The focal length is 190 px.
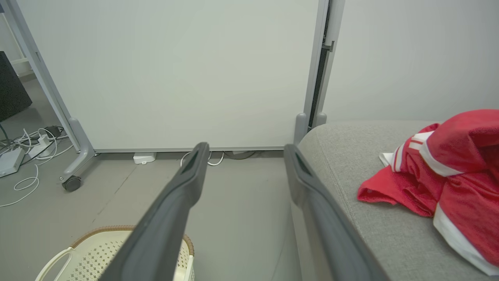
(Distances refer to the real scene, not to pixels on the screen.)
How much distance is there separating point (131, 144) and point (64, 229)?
382 mm

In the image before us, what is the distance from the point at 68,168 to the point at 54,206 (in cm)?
15.0

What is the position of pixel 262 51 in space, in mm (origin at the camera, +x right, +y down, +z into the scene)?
(49, -290, 635)

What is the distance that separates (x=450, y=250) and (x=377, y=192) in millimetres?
93

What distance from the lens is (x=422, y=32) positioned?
1.901 ft

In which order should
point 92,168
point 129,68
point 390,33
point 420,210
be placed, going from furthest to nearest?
1. point 92,168
2. point 129,68
3. point 390,33
4. point 420,210

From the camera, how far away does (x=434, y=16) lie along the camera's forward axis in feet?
1.81

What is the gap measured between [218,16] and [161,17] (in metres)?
0.18

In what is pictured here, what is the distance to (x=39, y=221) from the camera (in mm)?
641

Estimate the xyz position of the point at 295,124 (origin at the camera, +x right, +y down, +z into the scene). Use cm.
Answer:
(19.4, -6.2, 78.6)

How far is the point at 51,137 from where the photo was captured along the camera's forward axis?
3.440 ft

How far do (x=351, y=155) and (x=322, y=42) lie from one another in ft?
1.49

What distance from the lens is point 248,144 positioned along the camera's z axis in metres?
0.84

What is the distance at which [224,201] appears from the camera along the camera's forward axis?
704 mm

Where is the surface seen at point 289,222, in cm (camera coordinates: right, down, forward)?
(14.0, 27.6, 62.4)

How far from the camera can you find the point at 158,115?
76.8cm

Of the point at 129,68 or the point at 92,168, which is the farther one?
the point at 92,168

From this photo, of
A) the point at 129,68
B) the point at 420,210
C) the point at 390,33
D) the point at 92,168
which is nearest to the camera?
the point at 420,210

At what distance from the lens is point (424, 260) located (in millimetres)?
191

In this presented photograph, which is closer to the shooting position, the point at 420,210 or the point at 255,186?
the point at 420,210

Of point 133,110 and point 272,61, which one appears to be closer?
point 272,61

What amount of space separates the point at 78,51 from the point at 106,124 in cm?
28.6

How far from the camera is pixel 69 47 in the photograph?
24.65 inches
